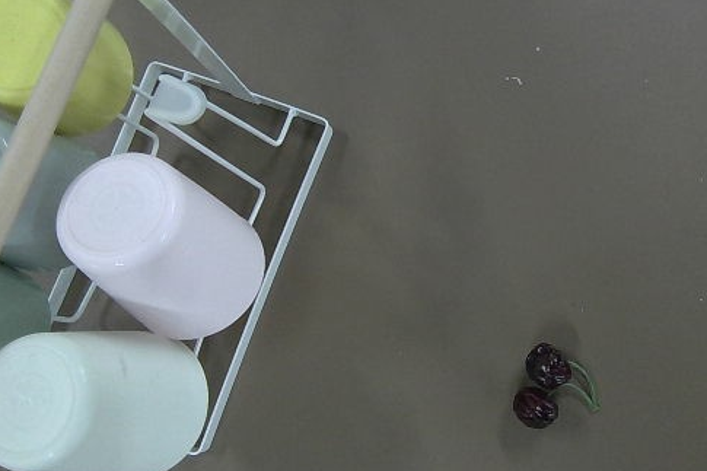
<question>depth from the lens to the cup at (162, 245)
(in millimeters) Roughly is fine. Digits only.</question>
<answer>284</answer>
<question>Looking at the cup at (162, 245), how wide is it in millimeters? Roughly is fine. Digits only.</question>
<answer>62</answer>
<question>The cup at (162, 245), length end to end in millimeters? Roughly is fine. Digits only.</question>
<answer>98</answer>
